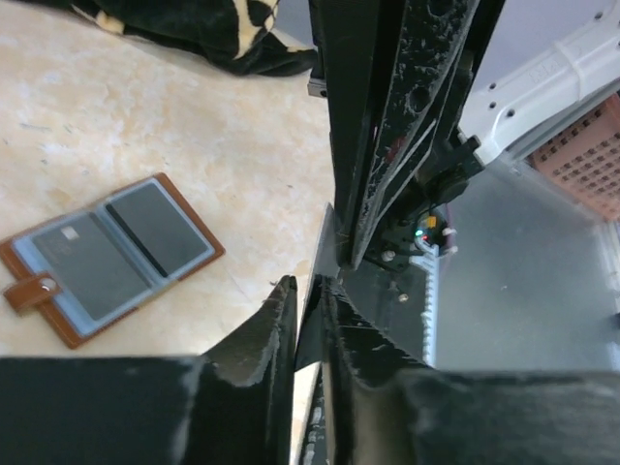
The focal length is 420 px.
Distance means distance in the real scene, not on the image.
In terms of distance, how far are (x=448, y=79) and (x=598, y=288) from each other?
74.0 centimetres

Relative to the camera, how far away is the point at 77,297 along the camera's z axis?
0.320m

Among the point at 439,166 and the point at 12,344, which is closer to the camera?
the point at 12,344

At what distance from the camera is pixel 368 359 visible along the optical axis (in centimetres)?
8.4

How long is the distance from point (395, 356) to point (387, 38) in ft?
0.377

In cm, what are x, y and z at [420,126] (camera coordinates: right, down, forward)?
(4.9, -4.7, 18.6)

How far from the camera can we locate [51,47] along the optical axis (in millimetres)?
431

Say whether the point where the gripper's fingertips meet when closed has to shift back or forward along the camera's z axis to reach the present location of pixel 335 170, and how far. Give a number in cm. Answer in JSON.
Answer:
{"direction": "forward", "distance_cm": 2.7}

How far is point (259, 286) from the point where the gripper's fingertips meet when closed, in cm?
27.3

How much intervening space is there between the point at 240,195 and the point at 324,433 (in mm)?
253

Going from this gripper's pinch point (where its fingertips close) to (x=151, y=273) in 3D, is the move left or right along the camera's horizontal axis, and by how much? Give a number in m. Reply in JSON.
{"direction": "left", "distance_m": 0.135}

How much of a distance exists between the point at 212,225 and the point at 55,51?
0.248m

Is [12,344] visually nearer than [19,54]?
Yes

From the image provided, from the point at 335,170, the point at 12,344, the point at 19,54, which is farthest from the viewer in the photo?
the point at 19,54

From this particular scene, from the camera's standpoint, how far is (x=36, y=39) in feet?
1.404

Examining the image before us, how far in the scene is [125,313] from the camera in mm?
334

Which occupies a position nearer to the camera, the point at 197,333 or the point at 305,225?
the point at 197,333

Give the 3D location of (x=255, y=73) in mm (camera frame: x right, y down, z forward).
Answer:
(-73, -213, 559)

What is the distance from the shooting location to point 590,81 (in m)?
0.387

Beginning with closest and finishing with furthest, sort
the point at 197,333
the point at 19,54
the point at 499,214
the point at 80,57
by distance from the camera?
the point at 197,333 → the point at 19,54 → the point at 80,57 → the point at 499,214

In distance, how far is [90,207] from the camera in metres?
0.363

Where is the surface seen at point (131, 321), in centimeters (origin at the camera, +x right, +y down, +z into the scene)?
(-14.7, 7.3, 34.2)

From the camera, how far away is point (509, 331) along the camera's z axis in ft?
1.845

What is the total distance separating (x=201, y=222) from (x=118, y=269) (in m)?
0.093

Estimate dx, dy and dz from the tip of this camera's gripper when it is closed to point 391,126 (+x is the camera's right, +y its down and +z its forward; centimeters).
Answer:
(3.2, -6.0, 1.2)

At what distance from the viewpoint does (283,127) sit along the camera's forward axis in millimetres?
545
